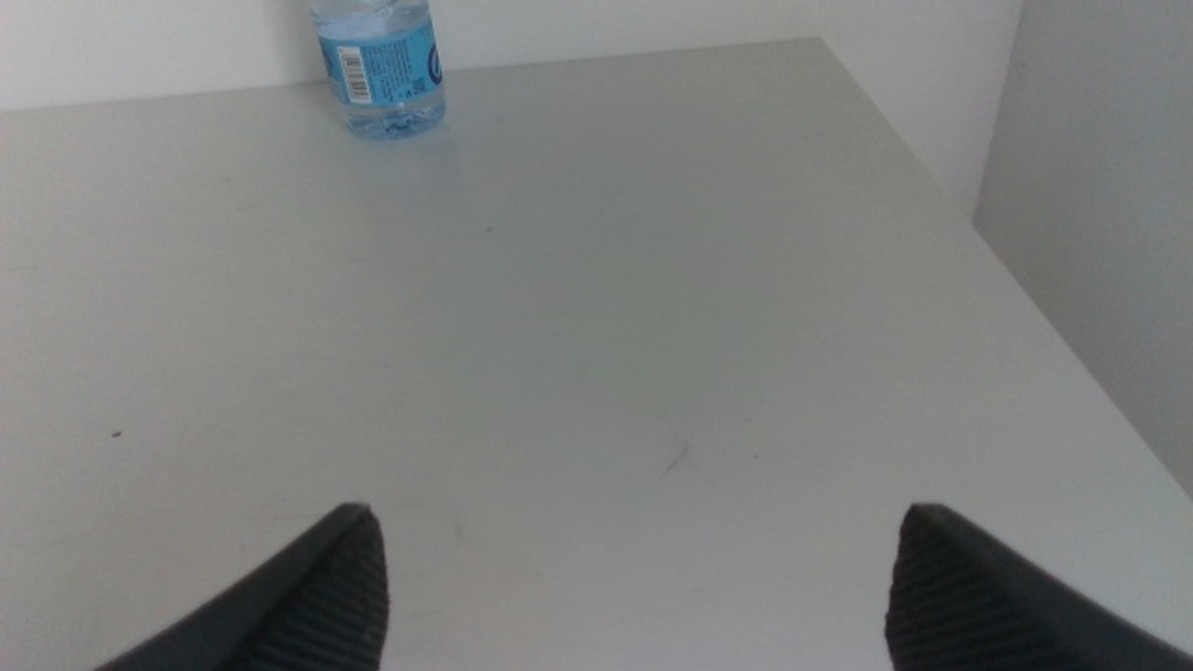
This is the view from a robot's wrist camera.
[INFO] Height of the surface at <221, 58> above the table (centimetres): 2.2
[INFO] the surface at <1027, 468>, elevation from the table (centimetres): 0.0
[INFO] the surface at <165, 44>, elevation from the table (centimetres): 3.5
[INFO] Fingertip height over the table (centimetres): 12.2
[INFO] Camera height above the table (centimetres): 22.0
